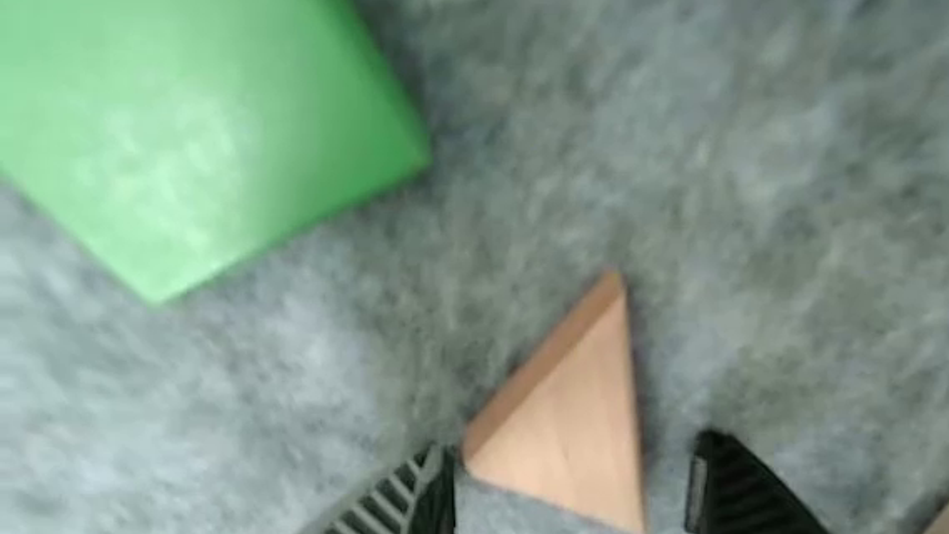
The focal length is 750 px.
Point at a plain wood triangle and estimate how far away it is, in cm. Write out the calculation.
Position in the image: (567, 401)
Opposite edges: (479, 413), (636, 403)
Size in pixels = √((636 - 479)² + (413 - 403)²) = 157 px
Real size ≈ 2.3 cm
Distance from the camera = focal length · real size / size in pixels = 750 · 2.3 / 157 = 11.0 cm
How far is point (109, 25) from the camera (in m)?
0.063
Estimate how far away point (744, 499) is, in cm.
10.3
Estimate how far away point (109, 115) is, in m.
0.067
